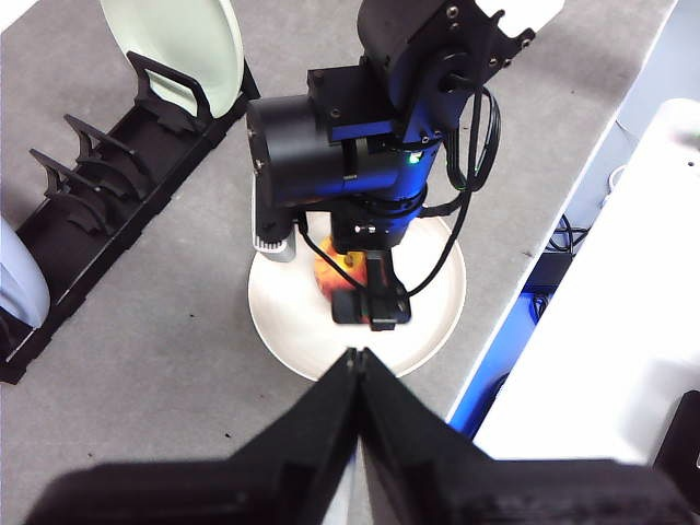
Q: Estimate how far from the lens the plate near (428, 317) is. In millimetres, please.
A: That's 447 millimetres.
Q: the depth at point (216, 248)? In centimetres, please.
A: Depth: 51.6 centimetres.
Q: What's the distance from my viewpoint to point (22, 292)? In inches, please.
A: It's about 15.9 inches away.
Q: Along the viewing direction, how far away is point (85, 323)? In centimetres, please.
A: It's 49.7 centimetres away.
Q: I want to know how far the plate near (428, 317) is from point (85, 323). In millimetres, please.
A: Around 338 millimetres, point to point.
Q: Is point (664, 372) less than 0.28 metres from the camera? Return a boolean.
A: False
